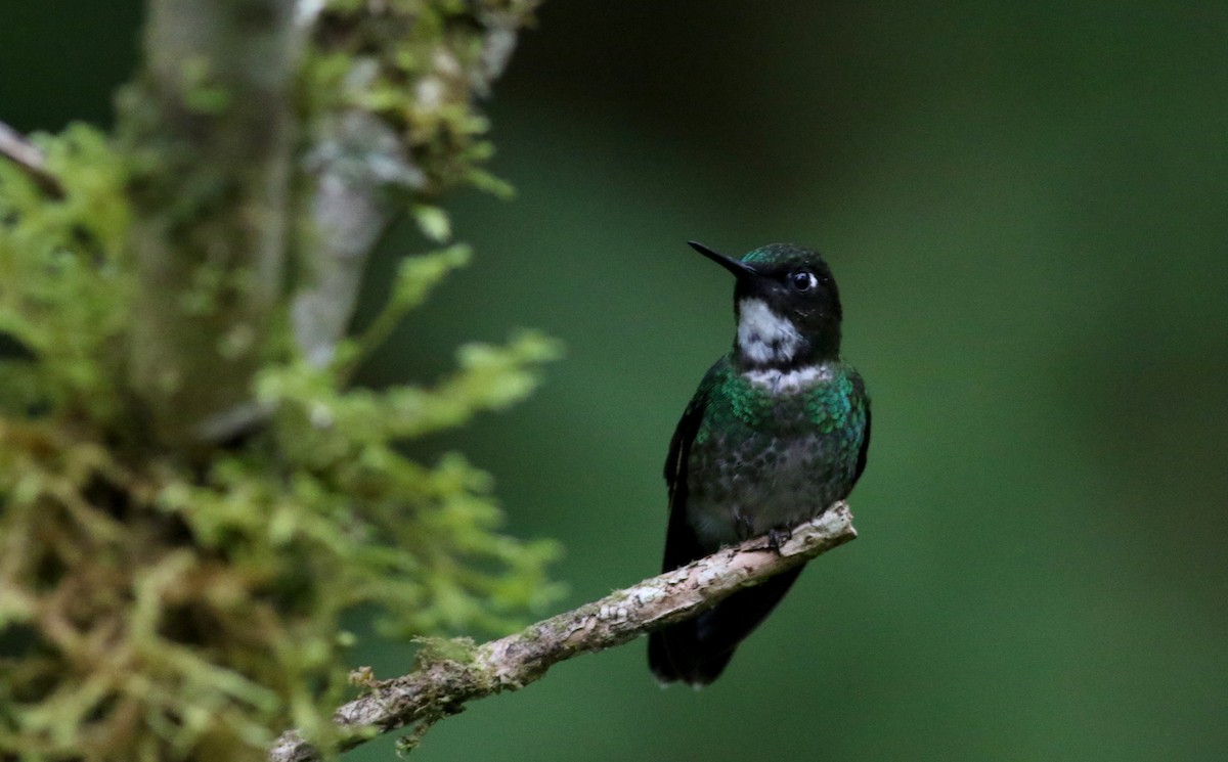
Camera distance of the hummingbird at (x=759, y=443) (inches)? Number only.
15.5
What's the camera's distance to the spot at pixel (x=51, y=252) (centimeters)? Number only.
25.4
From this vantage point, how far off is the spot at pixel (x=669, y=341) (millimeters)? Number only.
485
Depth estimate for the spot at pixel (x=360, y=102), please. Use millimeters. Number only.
253
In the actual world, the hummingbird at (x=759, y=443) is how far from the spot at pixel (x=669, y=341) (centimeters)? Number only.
9.5
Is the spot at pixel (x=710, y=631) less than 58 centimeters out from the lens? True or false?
true
